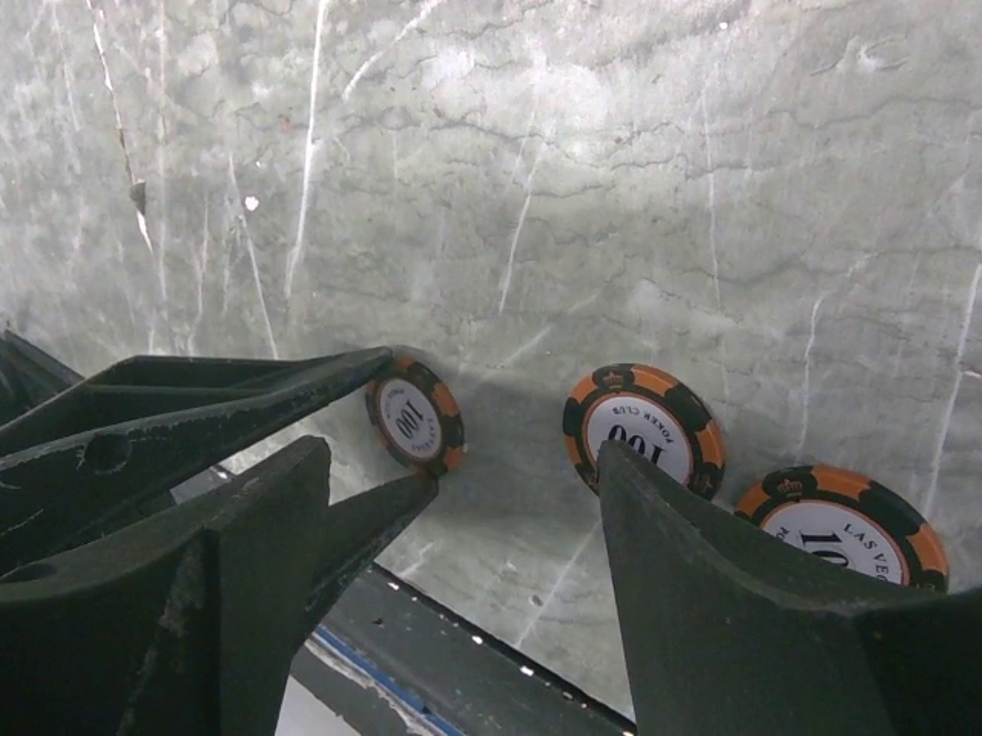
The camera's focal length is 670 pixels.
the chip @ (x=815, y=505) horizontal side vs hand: Right
